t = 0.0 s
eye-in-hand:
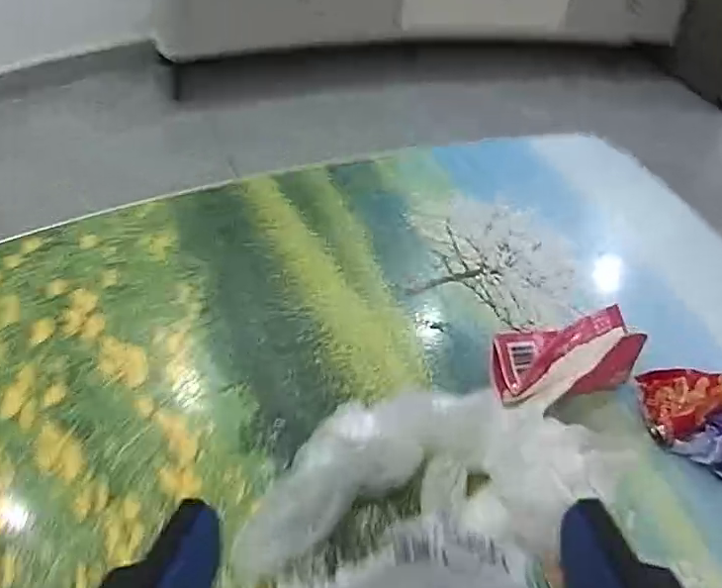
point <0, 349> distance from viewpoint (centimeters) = 27
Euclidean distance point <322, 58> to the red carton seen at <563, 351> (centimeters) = 166
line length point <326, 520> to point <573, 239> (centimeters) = 24
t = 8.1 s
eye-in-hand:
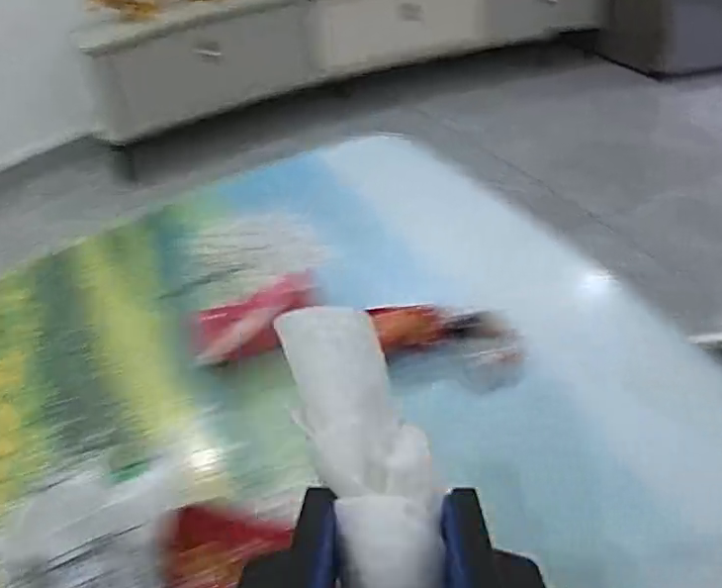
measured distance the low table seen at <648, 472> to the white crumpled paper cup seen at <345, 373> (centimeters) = 21
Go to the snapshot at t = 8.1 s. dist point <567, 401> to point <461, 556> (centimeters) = 23
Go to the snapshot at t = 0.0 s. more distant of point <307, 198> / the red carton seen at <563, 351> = point <307, 198>
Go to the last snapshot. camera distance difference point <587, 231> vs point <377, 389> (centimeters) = 111
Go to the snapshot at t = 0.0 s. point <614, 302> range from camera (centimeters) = 33
